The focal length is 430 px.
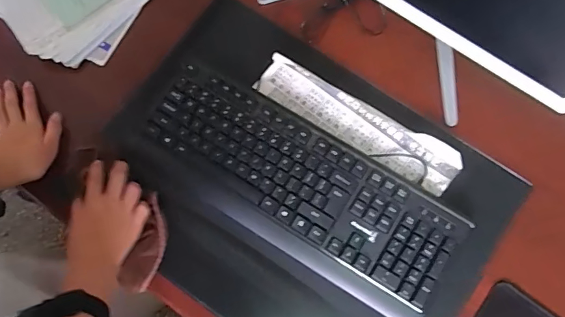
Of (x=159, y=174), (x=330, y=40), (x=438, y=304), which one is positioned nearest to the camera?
(x=438, y=304)

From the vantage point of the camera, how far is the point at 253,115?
0.577 m

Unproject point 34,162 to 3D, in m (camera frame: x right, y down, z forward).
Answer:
(-0.318, 0.005, 0.550)

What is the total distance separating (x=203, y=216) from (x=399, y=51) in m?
0.368

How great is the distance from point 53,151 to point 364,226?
1.381 feet

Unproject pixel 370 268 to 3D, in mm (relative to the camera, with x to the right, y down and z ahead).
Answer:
(109, 137, 532)

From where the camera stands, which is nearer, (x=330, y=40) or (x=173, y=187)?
(x=173, y=187)

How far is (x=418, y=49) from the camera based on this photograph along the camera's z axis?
0.629 meters

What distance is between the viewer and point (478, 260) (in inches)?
20.75

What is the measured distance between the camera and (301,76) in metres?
0.615

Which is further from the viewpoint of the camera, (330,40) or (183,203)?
(330,40)

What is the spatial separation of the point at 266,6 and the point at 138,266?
0.411 metres

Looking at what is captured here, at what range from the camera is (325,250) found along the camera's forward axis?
54.0 cm

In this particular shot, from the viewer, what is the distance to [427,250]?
0.531 meters

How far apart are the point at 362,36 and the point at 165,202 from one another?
367 mm

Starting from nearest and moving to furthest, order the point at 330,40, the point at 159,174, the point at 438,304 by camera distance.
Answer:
the point at 438,304
the point at 159,174
the point at 330,40

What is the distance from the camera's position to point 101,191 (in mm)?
539

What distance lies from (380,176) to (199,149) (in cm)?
24.1

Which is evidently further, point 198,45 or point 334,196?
point 198,45

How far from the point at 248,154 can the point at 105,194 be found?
187mm

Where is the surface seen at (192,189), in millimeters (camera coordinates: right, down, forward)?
(-119, 41, 566)

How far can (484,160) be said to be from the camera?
0.578 m

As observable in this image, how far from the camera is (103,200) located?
20.95 inches
